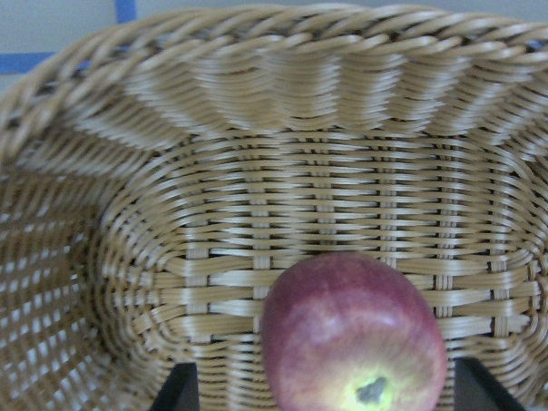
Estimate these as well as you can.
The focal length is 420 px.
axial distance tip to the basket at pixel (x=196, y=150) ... 5.9 cm
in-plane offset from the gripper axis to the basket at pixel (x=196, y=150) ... left by 6.0 cm and up by 8.5 cm
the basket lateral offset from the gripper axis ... left by 6.0 cm
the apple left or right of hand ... right
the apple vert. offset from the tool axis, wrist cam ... up by 0.7 cm
